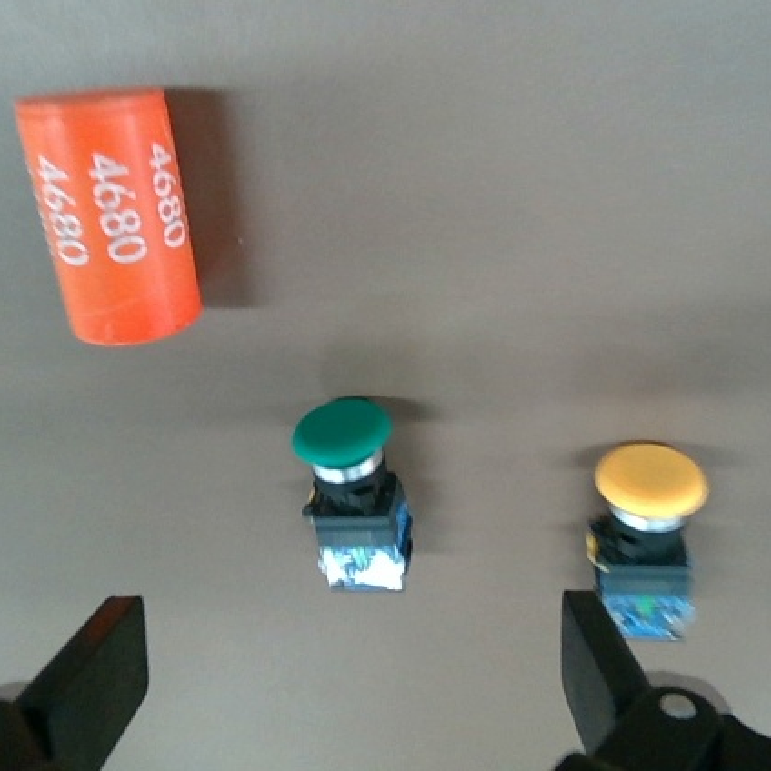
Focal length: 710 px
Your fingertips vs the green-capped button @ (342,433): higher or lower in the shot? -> In the shot, the fingertips appear lower than the green-capped button @ (342,433).
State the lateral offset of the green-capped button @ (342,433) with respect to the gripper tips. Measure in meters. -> About 0.013 meters to the left, I think.
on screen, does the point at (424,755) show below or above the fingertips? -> The point at (424,755) appears below the fingertips in the image.
